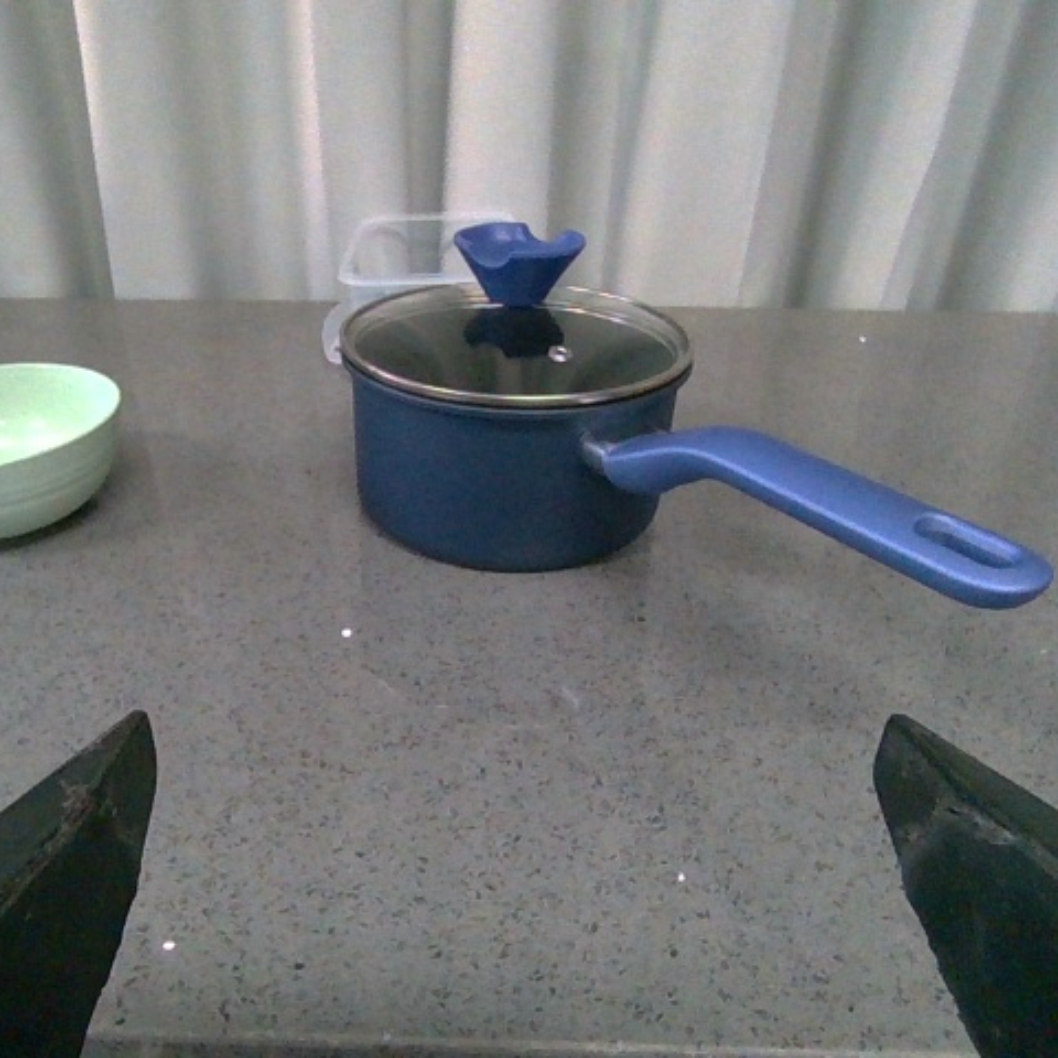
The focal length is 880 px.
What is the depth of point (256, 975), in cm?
24.3
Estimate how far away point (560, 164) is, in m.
0.750
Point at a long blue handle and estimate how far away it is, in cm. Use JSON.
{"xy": [823, 508], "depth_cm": 27.8}
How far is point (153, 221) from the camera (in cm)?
77.6
